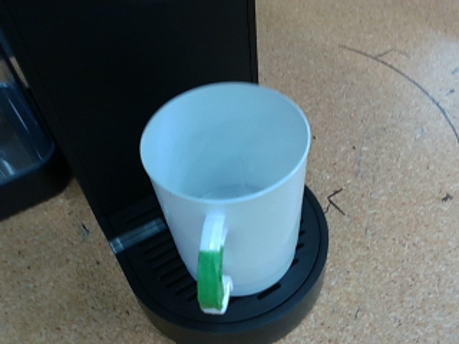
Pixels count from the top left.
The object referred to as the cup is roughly 10.4 cm long.
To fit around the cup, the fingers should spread 6.8 cm.
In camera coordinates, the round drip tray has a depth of 21.7 cm.
